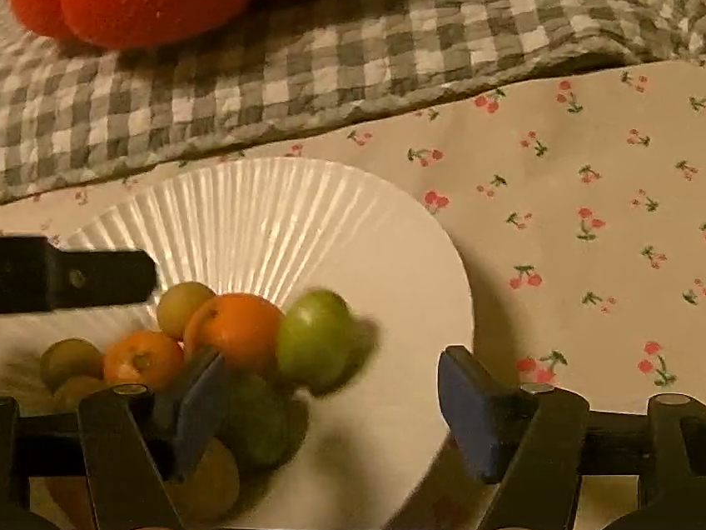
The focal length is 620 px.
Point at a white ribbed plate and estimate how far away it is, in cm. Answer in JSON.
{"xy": [275, 227], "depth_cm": 27.4}
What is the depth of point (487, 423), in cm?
9.4
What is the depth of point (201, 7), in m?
0.352
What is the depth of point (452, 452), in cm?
19.7
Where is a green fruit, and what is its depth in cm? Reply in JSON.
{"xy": [316, 333], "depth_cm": 21.1}
